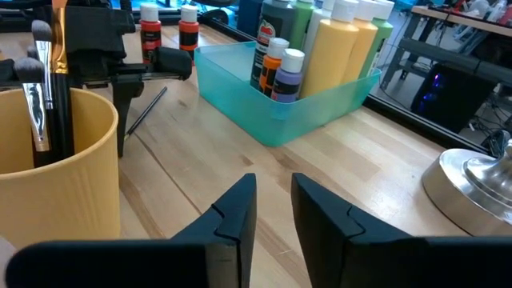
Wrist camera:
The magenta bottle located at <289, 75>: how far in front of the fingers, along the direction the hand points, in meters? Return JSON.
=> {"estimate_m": 0.23}
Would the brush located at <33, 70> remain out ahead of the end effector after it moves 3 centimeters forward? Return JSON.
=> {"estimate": true}
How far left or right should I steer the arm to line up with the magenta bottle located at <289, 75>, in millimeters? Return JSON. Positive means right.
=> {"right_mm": 32}
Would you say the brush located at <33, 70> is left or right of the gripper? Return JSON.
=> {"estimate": "left"}
